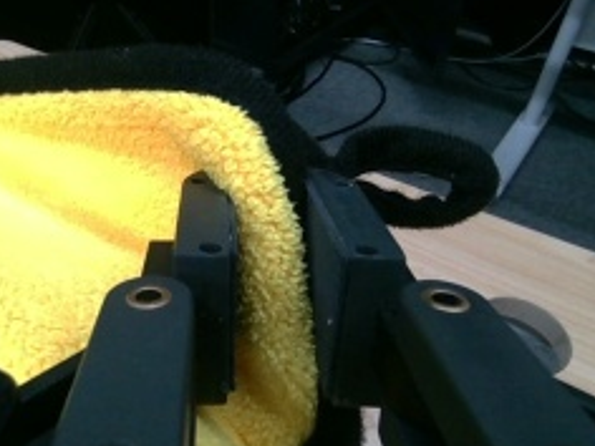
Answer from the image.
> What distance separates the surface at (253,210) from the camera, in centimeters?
9.3
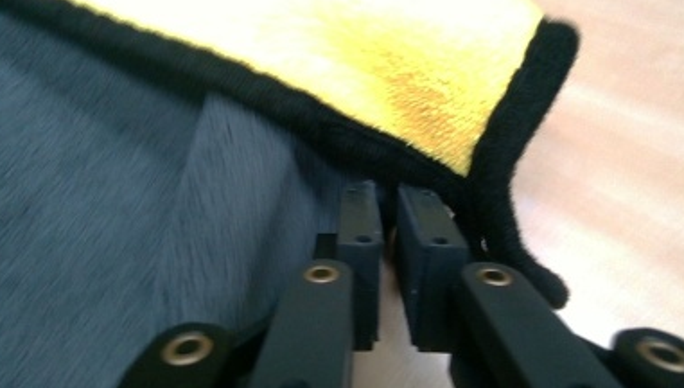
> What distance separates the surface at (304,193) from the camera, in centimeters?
10.6
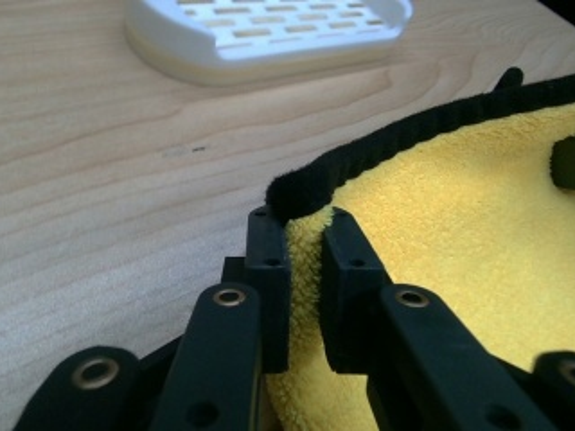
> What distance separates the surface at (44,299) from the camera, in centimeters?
9.7
